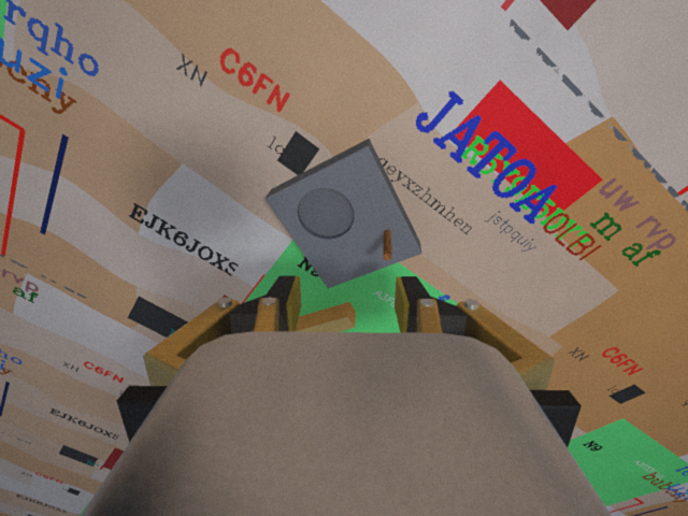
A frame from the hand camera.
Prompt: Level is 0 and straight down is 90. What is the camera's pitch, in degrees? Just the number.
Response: 55

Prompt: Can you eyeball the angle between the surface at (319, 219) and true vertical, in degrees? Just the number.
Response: 90

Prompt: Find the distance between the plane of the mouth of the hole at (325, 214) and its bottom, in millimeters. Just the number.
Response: 3

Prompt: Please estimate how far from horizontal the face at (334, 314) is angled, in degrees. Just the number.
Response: 89

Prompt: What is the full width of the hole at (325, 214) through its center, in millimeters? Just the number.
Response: 29

